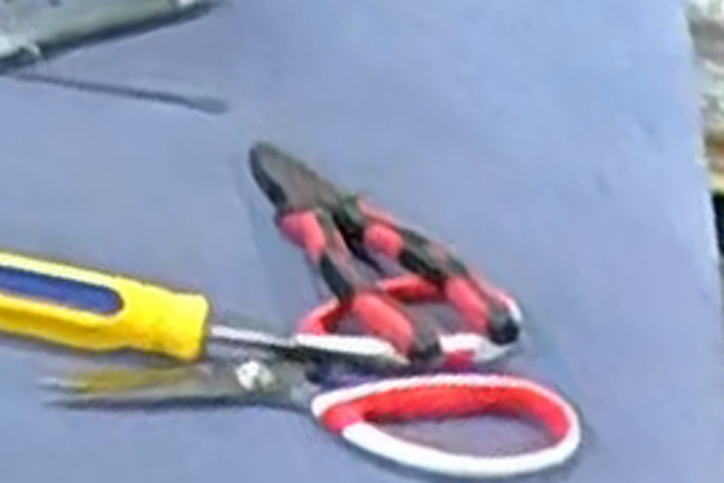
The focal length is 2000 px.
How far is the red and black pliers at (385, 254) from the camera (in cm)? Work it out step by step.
Edges: (248, 167), (523, 330)
Physical size across the view ≈ 13.0 cm
Size in pixels = √((523 - 248)² + (330 - 167)²) = 320 px
Depth = focal length × physical size / size in pixels = 2000 × 13.0 / 320 = 81.2 cm
